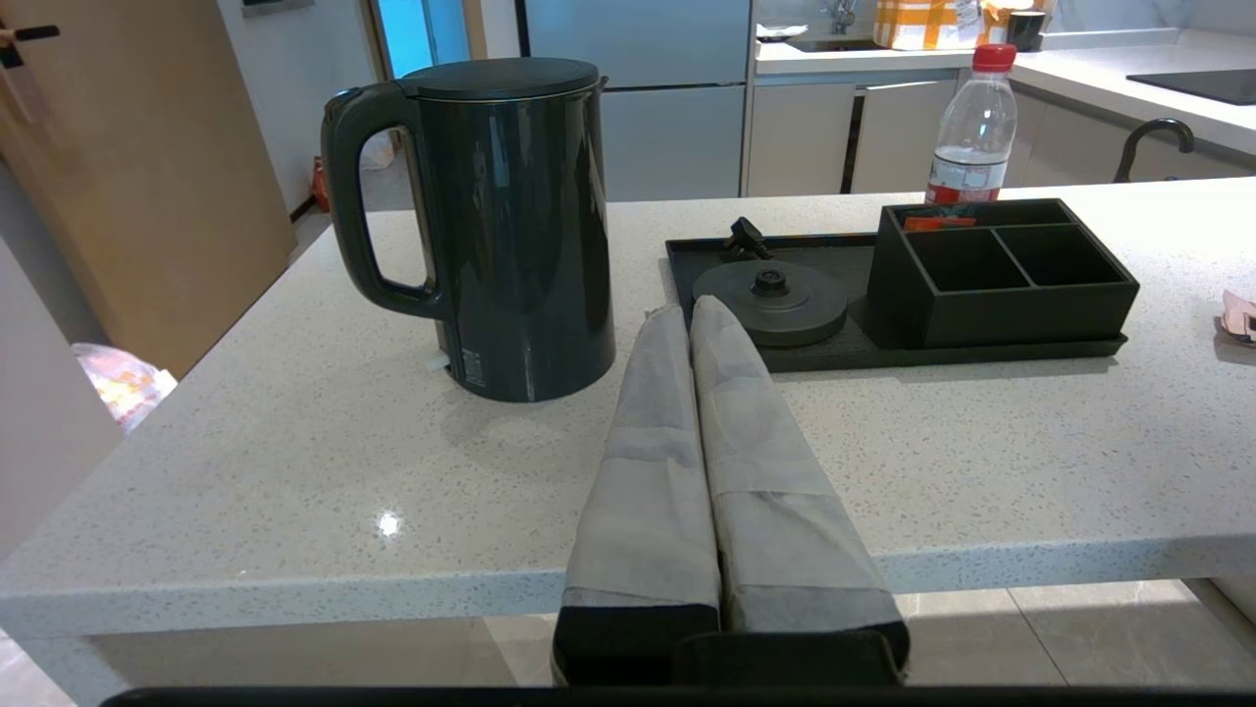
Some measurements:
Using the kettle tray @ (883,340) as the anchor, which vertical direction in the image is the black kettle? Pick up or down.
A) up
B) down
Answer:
A) up
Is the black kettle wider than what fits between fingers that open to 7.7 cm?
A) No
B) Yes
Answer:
B) Yes
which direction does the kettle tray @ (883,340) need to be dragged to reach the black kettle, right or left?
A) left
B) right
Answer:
A) left
